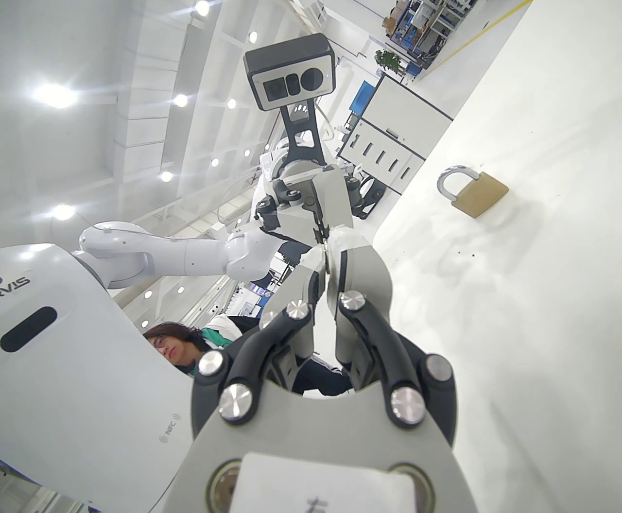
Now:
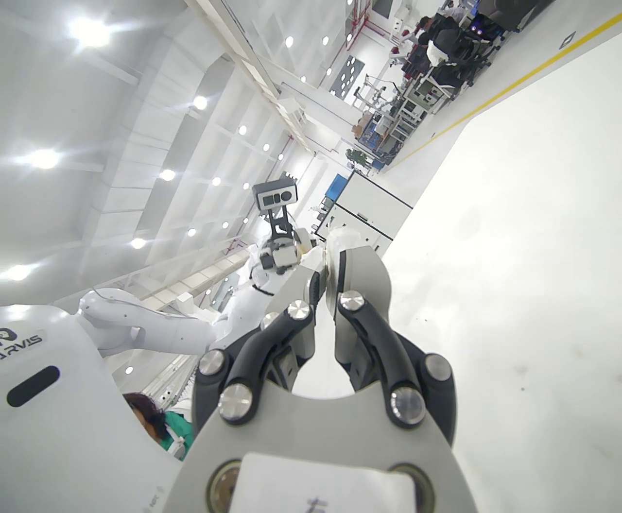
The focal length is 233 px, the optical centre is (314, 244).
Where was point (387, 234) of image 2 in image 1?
[419, 154]
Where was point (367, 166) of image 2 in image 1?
[401, 73]
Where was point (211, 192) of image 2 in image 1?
[228, 116]
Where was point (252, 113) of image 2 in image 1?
[262, 14]
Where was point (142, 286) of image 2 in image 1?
[178, 217]
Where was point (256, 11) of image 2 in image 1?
out of view
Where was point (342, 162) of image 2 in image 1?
[370, 69]
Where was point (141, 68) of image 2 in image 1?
out of view
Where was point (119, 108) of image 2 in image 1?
[117, 27]
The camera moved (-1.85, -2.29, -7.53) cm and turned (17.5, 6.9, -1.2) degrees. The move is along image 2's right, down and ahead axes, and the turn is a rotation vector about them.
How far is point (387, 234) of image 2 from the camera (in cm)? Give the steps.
Match in image 1: (419, 154)
Lens distortion: small
Without the rotation = (419, 154) rotated by (-17.5, -6.9, 1.2) degrees = (382, 233)
Disparity in x = 382 − 387 = -5 px, too small to triangulate
Estimated depth ≈ 285.6 cm
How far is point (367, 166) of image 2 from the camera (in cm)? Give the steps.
Match in image 1: (401, 73)
Lens distortion: small
Without the rotation = (401, 73) rotated by (-17.5, -6.9, 1.2) degrees = (362, 170)
Disparity in x = 362 − 367 = -5 px, too small to triangulate
Estimated depth ≈ 668.6 cm
